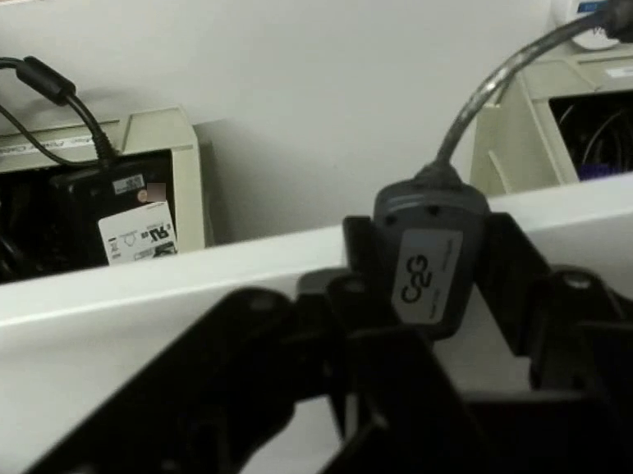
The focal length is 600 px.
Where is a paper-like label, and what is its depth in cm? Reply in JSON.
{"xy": [428, 257], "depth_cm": 16.2}
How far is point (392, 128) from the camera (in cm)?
54.6
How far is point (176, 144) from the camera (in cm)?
44.1
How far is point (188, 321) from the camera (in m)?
0.176
